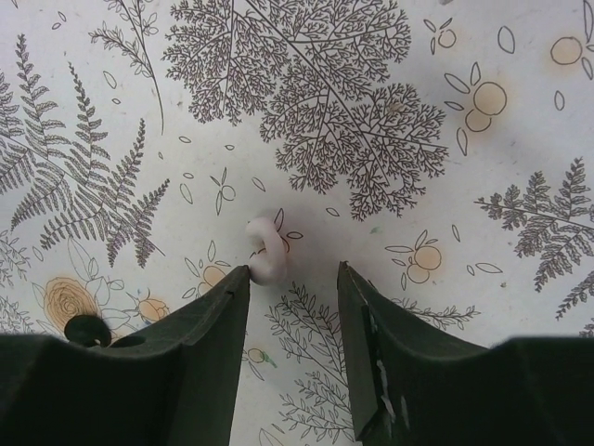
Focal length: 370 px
Which is farther out, the point at (499, 214) or the point at (109, 336)? -> The point at (109, 336)
How far away from the viewer does the point at (259, 196) sit? A rough figure will do. Say it as you would aloud. -> Fifteen centimetres
camera to the point at (122, 79) distance pls
A rough figure will do. Say it as you would aloud. -> Sixteen centimetres
Order the point at (132, 297) and the point at (477, 281) by distance to the camera: which is closest? -> The point at (477, 281)
distance camera the point at (107, 85)
A rough figure will do. Say it as you would aloud. -> Sixteen centimetres
Quick check: how far is the point at (499, 214) from the point at (122, 79)? A rough figure will do. Say it as you would aloud. -> Sixteen centimetres
